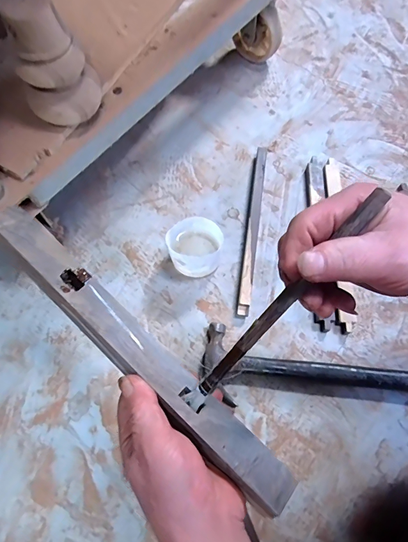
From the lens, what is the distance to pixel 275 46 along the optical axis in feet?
2.719

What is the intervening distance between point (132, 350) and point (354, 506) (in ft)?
1.587

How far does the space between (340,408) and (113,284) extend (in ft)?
1.474

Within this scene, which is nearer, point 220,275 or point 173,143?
point 220,275

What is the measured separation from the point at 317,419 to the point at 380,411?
107mm

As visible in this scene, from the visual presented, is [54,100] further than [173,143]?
No

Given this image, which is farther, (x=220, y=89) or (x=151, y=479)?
(x=220, y=89)

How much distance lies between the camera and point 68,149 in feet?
1.793

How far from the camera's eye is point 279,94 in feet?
2.743

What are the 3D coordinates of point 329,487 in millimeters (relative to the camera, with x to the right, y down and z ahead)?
(194, 335, 547)

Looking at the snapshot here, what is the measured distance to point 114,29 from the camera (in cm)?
60.7

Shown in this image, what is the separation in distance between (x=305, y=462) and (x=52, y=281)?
48.6cm

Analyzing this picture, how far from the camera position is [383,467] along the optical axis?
21.90 inches

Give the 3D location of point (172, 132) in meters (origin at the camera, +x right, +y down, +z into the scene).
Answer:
(-0.070, -0.306, 0.806)

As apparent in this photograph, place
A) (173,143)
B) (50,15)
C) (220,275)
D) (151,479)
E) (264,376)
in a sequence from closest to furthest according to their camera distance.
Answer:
(151,479) → (50,15) → (264,376) → (220,275) → (173,143)

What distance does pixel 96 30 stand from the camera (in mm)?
601

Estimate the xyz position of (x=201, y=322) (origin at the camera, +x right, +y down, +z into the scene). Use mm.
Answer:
(-5, 93, 648)

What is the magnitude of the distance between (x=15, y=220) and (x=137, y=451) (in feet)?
0.712

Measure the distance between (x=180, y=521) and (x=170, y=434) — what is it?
0.167 ft

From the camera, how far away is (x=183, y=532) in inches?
8.48

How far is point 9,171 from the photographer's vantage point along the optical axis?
0.518 meters

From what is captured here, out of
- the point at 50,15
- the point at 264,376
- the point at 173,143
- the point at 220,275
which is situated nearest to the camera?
the point at 50,15

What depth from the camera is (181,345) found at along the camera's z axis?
63.3cm
